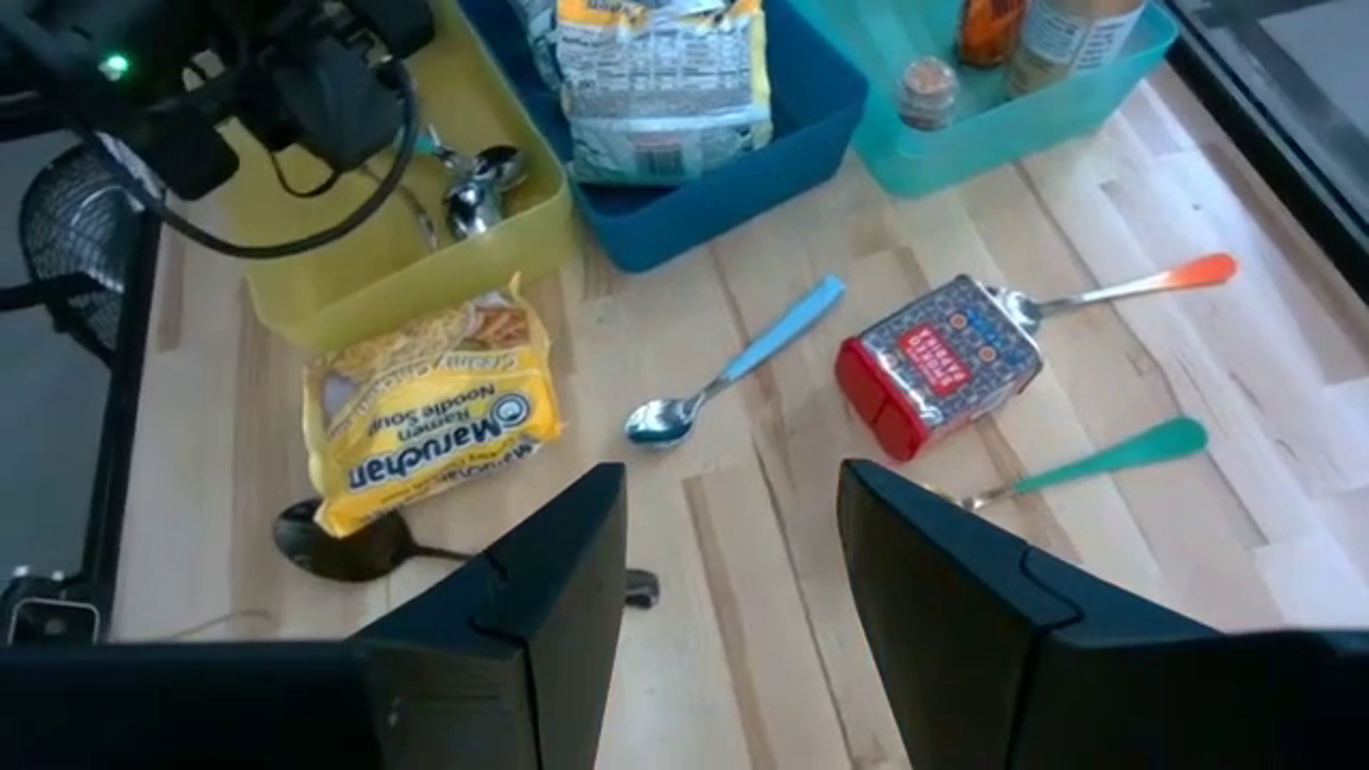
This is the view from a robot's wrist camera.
Sorting detections by x ascending, would the dark spoon at (354, 542) come before or after an object sitting exactly at the image centre?
1: before
2: after
Answer:
1
Reading the image from its top edge downward, does the yellow noodle packet at (433, 420) come after the dark spoon at (354, 542)?
1: no
2: yes
Answer:
1
